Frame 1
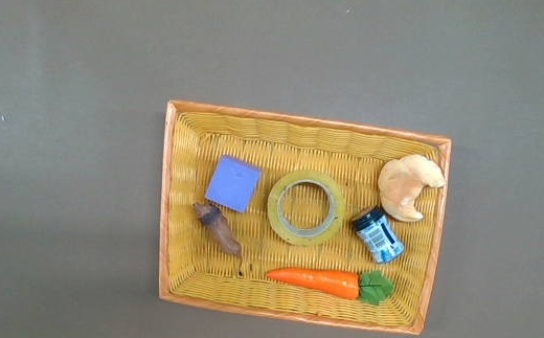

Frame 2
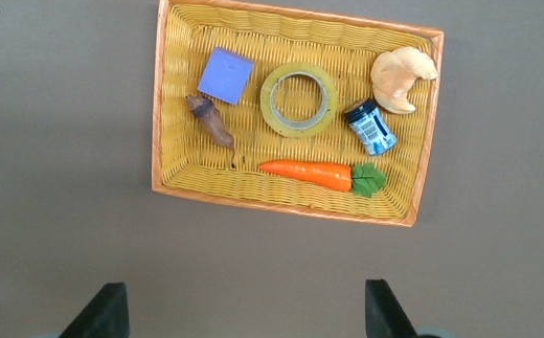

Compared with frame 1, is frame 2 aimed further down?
Yes
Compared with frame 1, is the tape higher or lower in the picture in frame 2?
Higher
